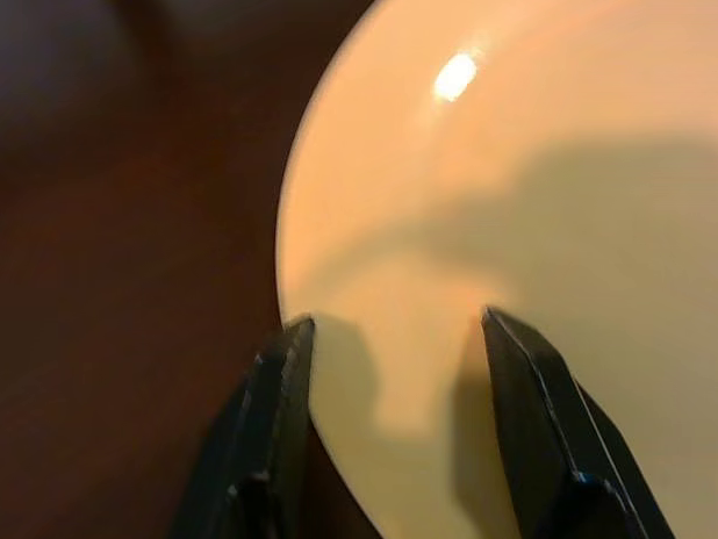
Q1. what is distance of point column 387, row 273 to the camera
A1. About 117 millimeters.

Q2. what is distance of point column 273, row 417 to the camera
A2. About 74 millimeters.

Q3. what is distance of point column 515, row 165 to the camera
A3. About 116 millimeters.

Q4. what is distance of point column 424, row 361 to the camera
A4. About 110 millimeters.

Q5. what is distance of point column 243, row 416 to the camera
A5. About 74 millimeters.

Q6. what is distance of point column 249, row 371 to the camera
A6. About 83 millimeters.

